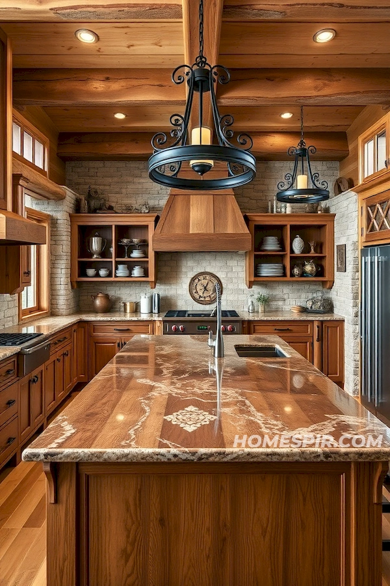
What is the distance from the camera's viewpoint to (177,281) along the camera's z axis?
6.29 meters

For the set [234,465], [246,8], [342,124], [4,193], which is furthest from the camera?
[342,124]

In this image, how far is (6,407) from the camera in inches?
123

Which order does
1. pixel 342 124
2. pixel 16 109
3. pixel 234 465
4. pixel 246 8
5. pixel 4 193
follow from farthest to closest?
pixel 342 124
pixel 16 109
pixel 4 193
pixel 246 8
pixel 234 465

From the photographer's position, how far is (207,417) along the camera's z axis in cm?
175

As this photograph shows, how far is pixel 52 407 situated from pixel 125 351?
1653 mm

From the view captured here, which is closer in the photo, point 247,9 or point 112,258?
point 247,9

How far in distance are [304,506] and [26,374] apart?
2516 mm

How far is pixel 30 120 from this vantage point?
4695 mm

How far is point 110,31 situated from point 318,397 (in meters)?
3.16

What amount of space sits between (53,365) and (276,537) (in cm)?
330

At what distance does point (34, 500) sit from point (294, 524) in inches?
78.6

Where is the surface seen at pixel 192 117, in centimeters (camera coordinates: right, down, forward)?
(-2, -155, 388)

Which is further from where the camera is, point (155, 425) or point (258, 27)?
point (258, 27)

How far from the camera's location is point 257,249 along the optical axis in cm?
618

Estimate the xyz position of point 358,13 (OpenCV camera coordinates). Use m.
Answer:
(1.02, -1.74, 2.73)

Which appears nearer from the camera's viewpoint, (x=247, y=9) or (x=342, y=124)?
(x=247, y=9)

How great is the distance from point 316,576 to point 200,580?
0.41 metres

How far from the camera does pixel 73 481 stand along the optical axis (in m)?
1.53

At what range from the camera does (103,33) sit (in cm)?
348

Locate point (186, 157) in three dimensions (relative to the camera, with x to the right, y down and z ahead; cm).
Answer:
(-3, -51, 166)

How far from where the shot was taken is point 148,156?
591 centimetres

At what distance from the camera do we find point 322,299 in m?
6.07
